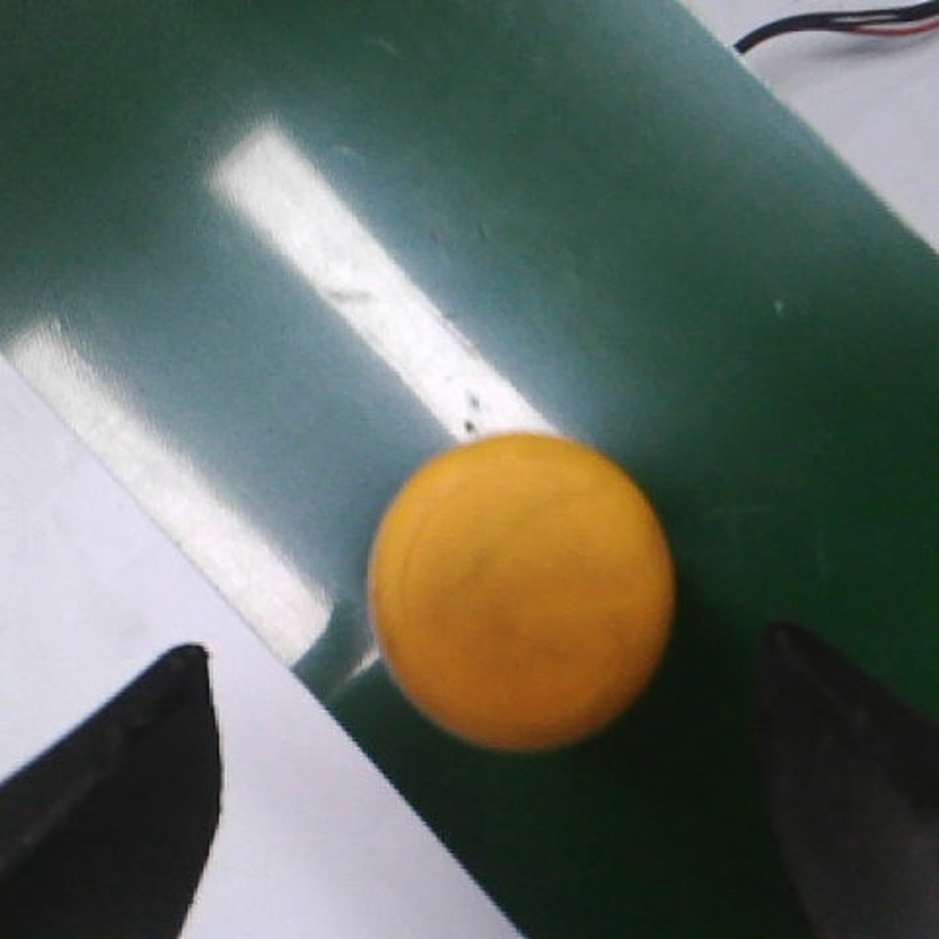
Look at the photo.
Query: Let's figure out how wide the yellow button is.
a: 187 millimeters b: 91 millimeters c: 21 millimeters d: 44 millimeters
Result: d
